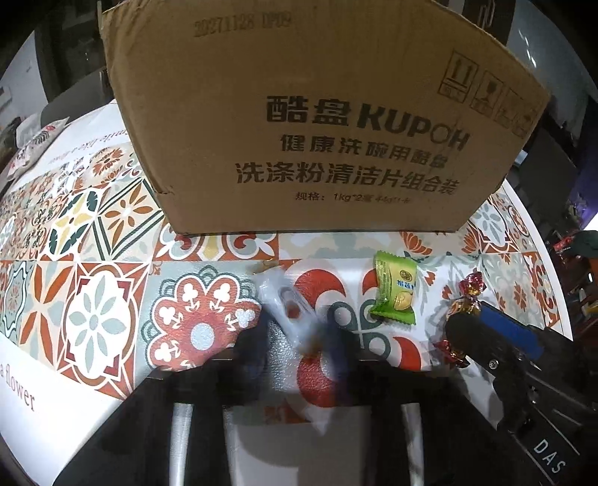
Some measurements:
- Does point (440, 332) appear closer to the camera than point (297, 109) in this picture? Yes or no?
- No.
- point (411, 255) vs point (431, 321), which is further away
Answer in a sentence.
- My answer is point (411, 255).
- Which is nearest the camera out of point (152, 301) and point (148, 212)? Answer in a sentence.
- Pretty sure it's point (152, 301).
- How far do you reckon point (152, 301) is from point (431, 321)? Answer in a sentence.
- I'd say 185 mm.
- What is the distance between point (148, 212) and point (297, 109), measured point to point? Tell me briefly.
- Roughly 153 mm.
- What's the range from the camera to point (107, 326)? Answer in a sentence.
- It's about 112 mm away.
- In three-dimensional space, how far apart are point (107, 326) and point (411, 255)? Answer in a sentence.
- The distance is about 226 mm.
